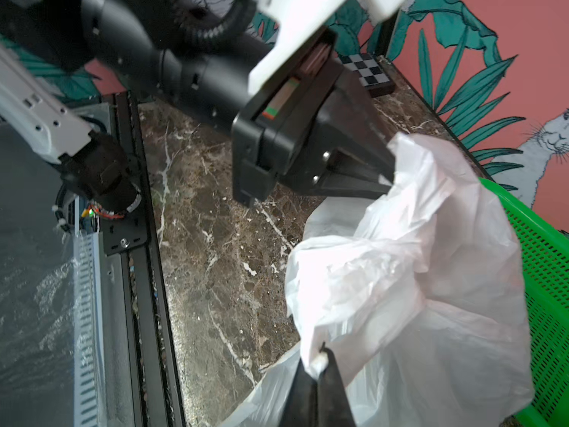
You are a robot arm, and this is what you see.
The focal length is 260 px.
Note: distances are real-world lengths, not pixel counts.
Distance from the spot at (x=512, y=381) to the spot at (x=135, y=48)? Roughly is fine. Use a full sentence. The Euclidean distance from the spot at (x=135, y=48) to the spot at (x=512, y=381) measures 292 mm.
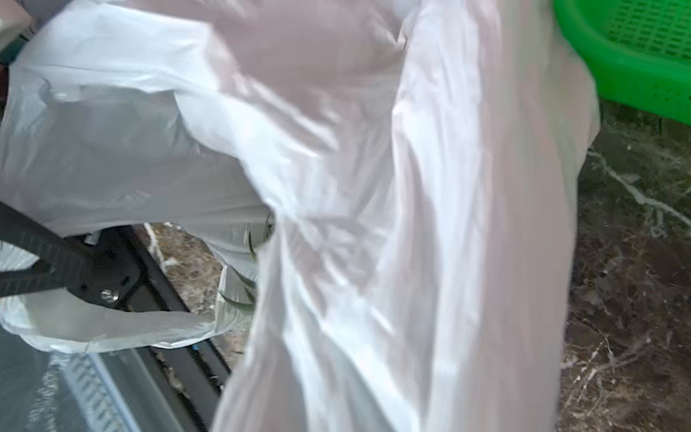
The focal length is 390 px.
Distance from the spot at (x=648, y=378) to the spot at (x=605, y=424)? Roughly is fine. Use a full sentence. The Euclidean distance from the spot at (x=605, y=424) to the spot at (x=648, y=378) measures 43 mm.
